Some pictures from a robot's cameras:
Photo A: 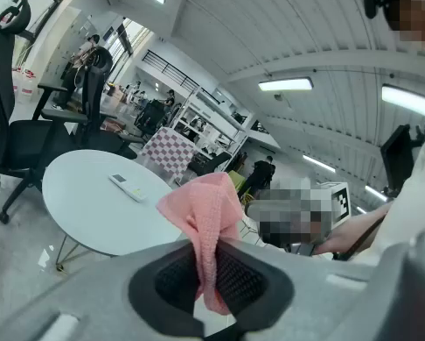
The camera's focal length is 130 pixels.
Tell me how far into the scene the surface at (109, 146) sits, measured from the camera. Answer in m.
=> 0.93
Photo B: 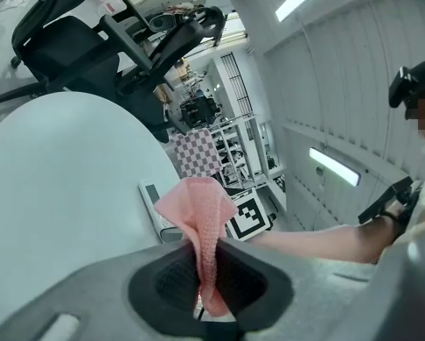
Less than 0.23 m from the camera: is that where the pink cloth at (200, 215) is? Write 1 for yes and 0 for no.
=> 1
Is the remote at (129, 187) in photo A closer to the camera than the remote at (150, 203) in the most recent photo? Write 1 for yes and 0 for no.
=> 0
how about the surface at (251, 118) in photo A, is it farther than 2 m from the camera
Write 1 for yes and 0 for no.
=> 1
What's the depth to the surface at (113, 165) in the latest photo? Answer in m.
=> 0.19
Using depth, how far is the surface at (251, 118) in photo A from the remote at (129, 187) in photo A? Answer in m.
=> 4.32
